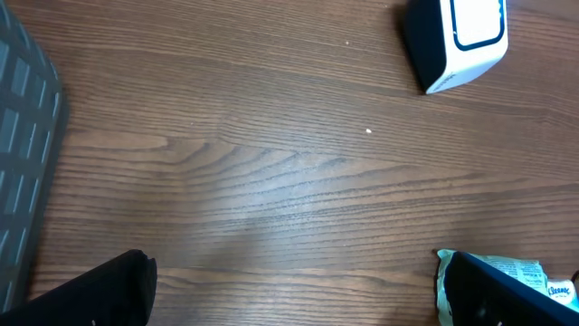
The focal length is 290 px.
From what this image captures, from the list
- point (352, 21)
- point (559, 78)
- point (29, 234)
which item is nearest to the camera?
point (29, 234)

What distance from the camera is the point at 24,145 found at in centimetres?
19.4

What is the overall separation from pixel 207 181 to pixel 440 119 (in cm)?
29.0

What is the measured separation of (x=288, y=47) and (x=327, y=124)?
100mm

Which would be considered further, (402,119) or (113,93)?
(402,119)

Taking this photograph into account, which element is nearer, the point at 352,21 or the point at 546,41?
the point at 352,21

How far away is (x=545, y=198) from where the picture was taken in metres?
0.384

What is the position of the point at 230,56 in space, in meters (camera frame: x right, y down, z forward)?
(-0.066, -0.118, 0.320)

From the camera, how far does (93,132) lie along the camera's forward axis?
276 mm

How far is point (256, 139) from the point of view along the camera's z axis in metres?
0.310

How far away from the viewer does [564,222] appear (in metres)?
0.384

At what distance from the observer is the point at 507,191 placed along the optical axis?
37.2cm

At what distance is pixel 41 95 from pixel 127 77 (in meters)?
0.094

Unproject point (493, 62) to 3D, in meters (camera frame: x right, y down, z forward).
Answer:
(0.234, -0.117, 0.335)

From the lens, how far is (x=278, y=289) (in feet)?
0.951

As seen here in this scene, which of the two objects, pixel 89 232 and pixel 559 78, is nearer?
pixel 89 232

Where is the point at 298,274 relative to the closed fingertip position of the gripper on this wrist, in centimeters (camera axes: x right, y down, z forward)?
(0.9, 7.8, 20.2)

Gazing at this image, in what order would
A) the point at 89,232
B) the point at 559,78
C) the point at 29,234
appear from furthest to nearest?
1. the point at 559,78
2. the point at 89,232
3. the point at 29,234

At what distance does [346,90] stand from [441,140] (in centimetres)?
13.6

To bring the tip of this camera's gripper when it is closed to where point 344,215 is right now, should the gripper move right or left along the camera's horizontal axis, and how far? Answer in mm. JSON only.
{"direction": "right", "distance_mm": 59}

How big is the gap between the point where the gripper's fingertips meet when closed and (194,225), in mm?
210

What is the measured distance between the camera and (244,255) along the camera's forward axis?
0.288 metres

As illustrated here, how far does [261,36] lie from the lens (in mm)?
332

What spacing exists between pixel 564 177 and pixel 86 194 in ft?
1.888

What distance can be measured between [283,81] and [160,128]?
0.457ft

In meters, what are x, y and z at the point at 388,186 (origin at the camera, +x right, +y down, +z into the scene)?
(0.112, 0.025, 0.336)

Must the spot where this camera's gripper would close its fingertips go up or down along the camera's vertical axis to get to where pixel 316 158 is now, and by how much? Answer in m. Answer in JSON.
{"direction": "up", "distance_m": 0.040}
